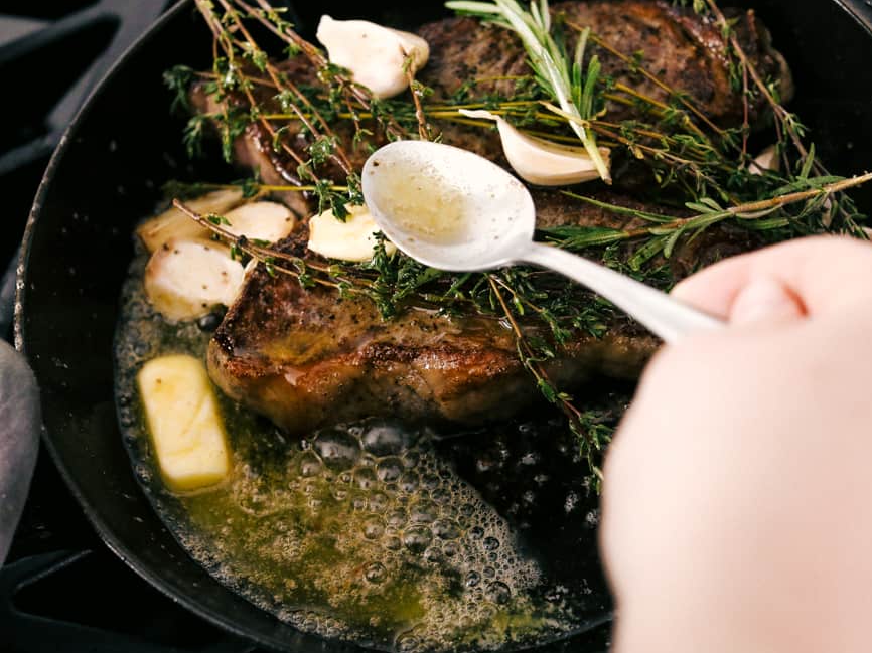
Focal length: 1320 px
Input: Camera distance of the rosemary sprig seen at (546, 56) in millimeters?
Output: 381
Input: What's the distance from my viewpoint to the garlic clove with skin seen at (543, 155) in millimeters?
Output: 374
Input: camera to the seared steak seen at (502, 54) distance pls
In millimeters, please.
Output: 409
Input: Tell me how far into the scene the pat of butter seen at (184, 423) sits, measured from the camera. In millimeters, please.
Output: 400
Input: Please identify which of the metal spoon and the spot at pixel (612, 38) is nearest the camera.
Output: metal spoon
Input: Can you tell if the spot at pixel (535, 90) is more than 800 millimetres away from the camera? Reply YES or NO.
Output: NO
